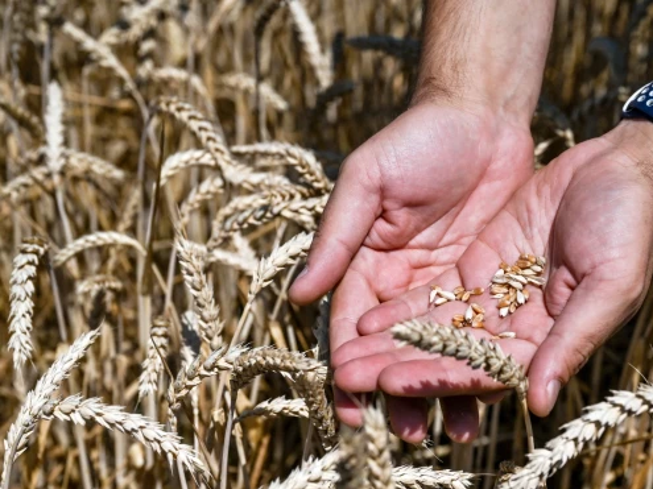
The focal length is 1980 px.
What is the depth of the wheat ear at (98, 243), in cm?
92.1
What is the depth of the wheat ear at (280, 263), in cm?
83.4
